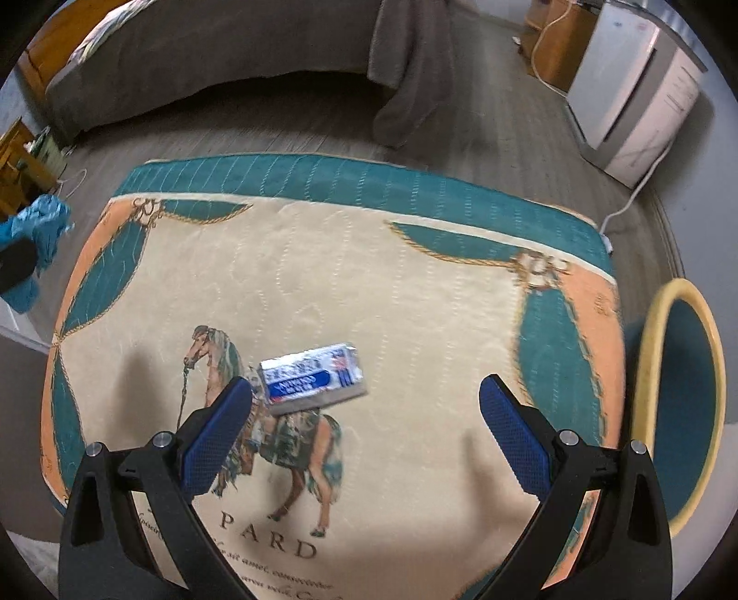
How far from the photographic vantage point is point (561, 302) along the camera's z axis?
164mm

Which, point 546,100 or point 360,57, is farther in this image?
point 546,100

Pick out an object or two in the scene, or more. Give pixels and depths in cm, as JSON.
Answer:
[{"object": "rug", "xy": [415, 285], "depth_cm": 17.2}]

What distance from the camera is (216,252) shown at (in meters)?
0.184

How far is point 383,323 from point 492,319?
2.70 inches

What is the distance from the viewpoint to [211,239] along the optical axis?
186 mm

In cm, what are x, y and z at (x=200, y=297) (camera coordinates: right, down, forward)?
(-11.4, -0.4, 17.4)

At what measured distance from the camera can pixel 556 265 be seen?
171 mm

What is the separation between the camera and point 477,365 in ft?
0.509

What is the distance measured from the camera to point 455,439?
14.1cm

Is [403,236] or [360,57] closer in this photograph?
[403,236]

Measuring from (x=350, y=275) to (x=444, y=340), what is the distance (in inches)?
2.74

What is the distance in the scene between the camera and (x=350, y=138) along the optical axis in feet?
1.837

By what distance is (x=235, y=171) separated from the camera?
0.658 feet

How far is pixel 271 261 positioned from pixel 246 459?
0.128 metres

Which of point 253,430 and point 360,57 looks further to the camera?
point 360,57

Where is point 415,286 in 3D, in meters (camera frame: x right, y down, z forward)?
(0.031, -0.009, 0.172)

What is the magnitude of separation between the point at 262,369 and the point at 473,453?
0.424 ft
